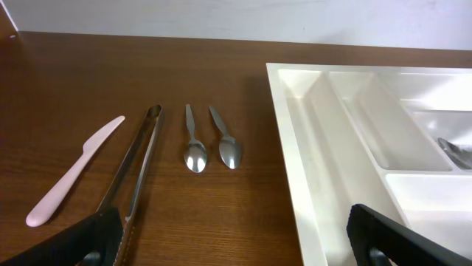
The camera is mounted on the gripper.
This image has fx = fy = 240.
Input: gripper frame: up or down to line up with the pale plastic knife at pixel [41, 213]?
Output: down
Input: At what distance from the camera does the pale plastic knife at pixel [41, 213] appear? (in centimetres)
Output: 23.7 cm
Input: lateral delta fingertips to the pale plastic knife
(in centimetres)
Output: left 19.5 cm
